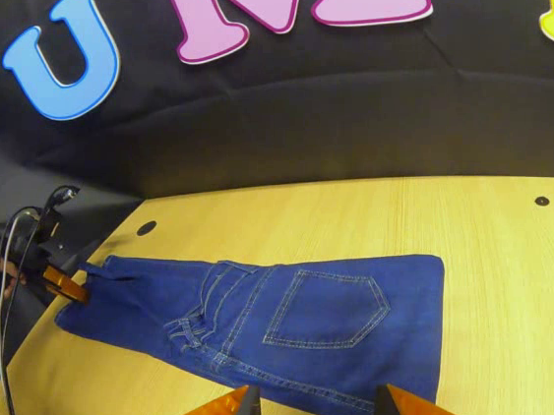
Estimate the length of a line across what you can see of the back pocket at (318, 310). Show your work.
True span ≈ 12.6 cm
Edge pixels: (278, 306), (384, 317)
Span in pixels = sqrt((384 - 278)^2 + (317 - 306)^2) = 107 px
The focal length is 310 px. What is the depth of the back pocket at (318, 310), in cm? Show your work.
Distance = focal length * true span / span in pixels = 310 * 12.6 / 107 = 36.5 cm
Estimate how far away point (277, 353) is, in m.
0.328
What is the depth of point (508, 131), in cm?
39.7
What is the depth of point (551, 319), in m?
0.275
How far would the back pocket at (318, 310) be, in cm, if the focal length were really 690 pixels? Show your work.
Distance = focal length * true span / span in pixels = 690 * 12.6 / 107 = 81.3 cm
